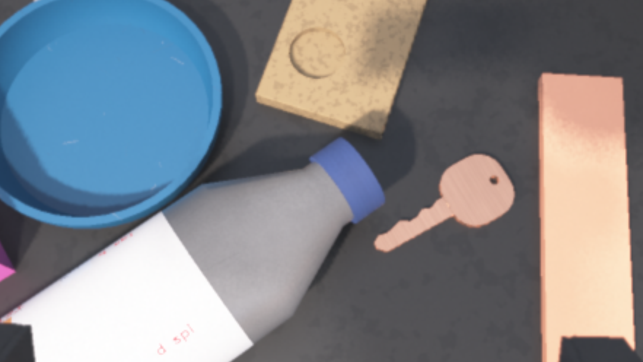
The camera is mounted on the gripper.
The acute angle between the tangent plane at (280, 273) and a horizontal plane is 48°.
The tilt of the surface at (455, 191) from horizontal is 0°.
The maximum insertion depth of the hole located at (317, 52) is 0.4 cm.
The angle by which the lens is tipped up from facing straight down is 16°.
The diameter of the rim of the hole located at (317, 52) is 2.4 cm.
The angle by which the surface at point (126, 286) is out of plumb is 77°.
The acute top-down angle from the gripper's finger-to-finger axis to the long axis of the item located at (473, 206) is 31°.
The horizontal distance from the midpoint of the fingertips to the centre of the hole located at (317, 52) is 14.0 cm.
